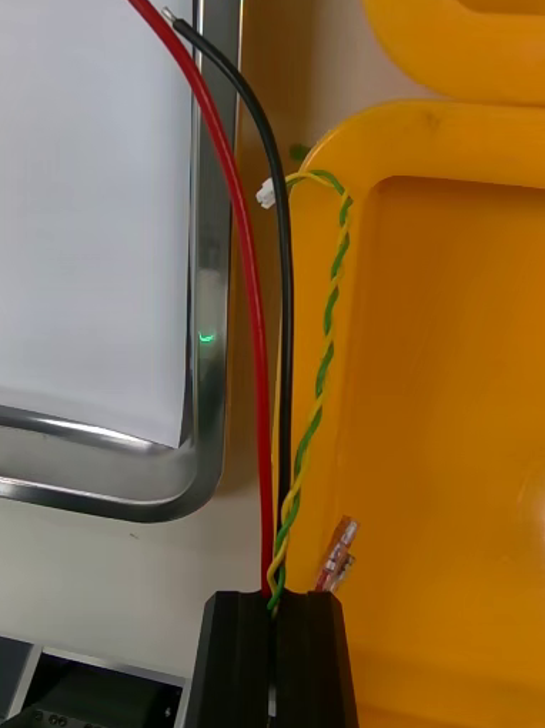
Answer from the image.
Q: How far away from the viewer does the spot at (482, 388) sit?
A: I'd say 8.1 inches.
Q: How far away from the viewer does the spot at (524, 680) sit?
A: I'd say 10.5 inches.
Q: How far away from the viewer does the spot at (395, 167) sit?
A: I'd say 4.5 inches.
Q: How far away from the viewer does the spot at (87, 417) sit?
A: I'd say 9.6 inches.
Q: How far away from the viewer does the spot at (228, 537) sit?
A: I'd say 10.5 inches.
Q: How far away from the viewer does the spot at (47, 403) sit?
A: I'd say 9.6 inches.
